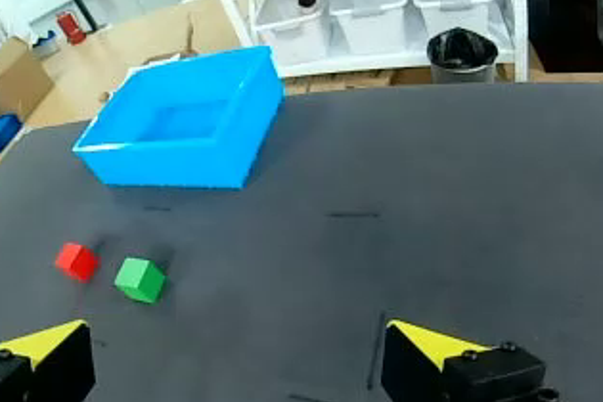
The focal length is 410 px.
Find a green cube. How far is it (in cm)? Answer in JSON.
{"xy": [140, 278], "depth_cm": 34.6}
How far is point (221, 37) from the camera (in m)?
2.384
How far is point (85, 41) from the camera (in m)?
3.833
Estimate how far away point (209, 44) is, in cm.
236.9
